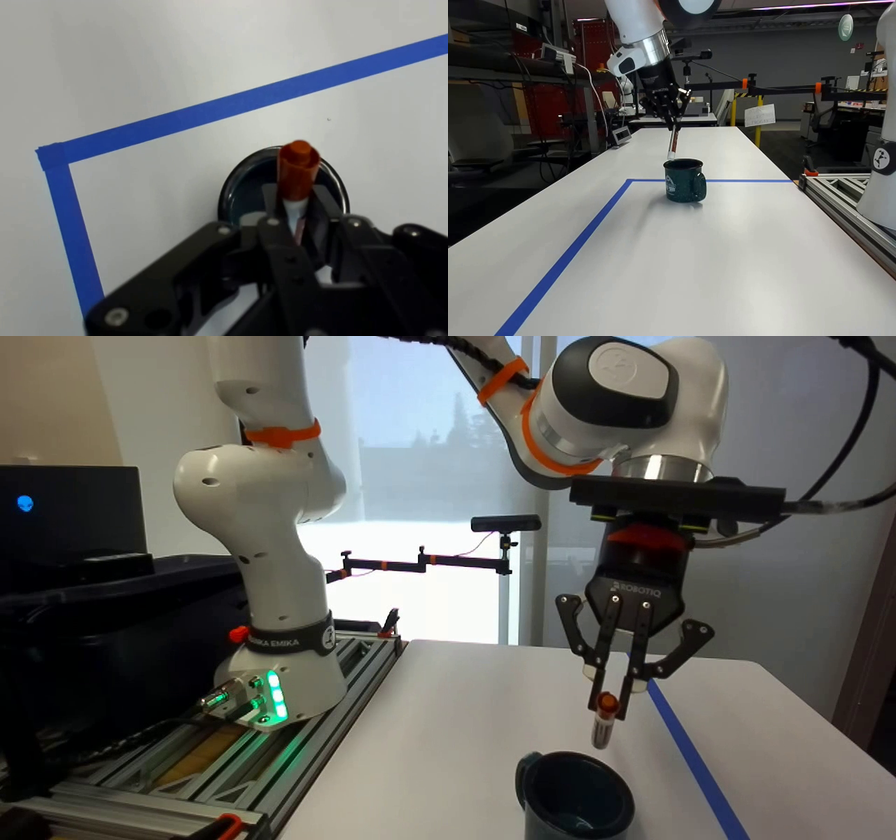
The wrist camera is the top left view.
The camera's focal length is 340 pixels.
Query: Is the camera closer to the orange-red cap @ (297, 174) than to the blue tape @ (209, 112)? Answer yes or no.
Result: yes
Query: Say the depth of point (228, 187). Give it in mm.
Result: About 264 mm from the camera.
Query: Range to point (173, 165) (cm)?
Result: Looks like 35.4 cm.
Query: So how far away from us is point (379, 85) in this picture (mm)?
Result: Roughly 387 mm from the viewpoint.
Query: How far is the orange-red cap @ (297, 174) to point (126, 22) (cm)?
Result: 31.5 cm or so.
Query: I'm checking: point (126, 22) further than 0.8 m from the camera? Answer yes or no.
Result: no
